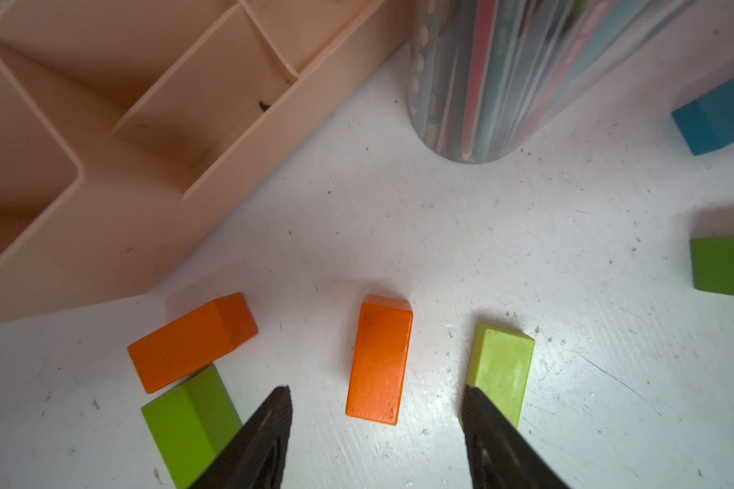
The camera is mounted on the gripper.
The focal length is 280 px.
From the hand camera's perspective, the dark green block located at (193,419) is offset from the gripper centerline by 0.066 m down.
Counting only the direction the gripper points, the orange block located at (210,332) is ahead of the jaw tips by 0.059 m.
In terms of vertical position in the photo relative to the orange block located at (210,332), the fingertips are further down.
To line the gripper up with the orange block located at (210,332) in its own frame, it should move 0.093 m left and 0.025 m down.
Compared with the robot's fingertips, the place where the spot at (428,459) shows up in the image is lower.
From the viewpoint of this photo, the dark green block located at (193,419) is 0.159 m away.
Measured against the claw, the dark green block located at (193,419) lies left.
